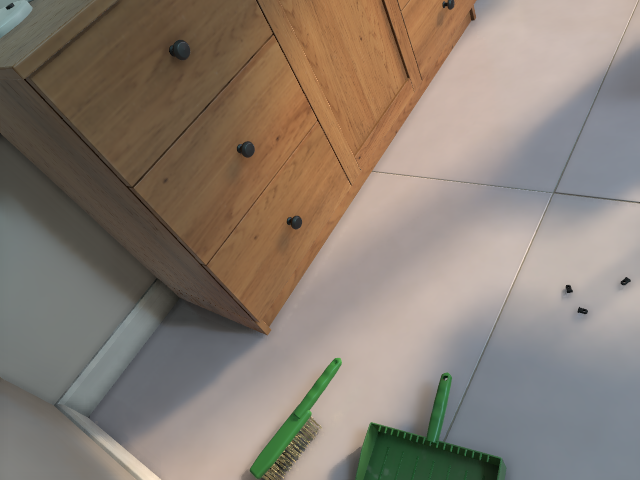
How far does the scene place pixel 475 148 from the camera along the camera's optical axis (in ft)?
4.554

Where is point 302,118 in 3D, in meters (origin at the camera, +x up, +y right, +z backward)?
(0.288, -0.042, -1.184)

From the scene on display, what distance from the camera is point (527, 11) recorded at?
5.607 feet

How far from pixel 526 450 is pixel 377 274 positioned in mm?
518

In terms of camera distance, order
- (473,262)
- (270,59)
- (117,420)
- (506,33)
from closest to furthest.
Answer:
(270,59) < (473,262) < (117,420) < (506,33)

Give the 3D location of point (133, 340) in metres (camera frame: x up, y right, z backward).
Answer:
(-0.282, -0.523, -1.398)

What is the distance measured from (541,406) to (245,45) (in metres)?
0.894

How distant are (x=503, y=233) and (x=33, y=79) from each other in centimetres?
98.0

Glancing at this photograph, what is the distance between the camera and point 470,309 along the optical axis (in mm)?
1077

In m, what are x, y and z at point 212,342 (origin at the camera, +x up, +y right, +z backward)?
(-0.272, -0.286, -1.326)

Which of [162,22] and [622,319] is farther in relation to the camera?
[622,319]

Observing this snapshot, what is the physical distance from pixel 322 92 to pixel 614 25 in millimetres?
944

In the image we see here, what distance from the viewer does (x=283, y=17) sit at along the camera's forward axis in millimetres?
1080

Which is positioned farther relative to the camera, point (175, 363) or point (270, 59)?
point (175, 363)

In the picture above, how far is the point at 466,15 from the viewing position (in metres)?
1.780

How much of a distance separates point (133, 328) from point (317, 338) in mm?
551

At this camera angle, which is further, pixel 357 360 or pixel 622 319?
pixel 357 360

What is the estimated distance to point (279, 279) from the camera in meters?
1.226

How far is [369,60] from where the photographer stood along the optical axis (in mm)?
1355

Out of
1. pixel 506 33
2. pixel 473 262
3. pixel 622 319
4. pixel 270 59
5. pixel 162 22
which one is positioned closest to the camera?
pixel 162 22

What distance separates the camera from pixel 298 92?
3.798ft

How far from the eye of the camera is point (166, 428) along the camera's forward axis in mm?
1207

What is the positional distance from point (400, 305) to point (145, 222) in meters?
0.591
